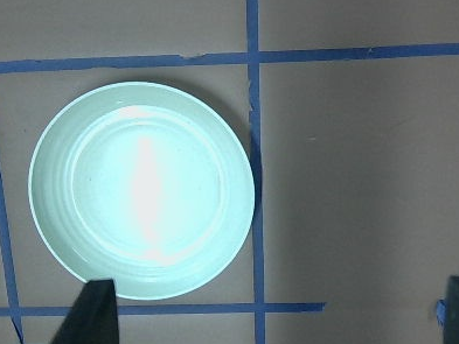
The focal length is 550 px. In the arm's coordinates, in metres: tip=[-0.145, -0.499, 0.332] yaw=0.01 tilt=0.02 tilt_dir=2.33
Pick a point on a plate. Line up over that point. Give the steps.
Plate: pixel (141, 185)
Where the gripper would land: (268, 133)
Error right in the image ≈ -0.115 m
Error up in the image ≈ -0.046 m
Image right, in the arm's axes = (cos(yaw), sin(yaw)) = (cos(0.01), sin(0.01)) = (1.000, 0.010)
Image up, in the arm's axes = (-sin(yaw), cos(yaw)) = (-0.010, 1.000)
Move = error right * image right + error up * image up = -0.115 * (1.000, 0.010) + (-0.046) * (-0.010, 1.000) = (-0.115, -0.047) m
New position = tip + move = (-0.145, -0.499) + (-0.115, -0.047) = (-0.260, -0.546) m
Distance to move = sqrt((-0.115)^2 + (-0.047)^2) = 0.124 m
Lined up before moving (within 0.02 m)? 0.124 >= 0.02, so no
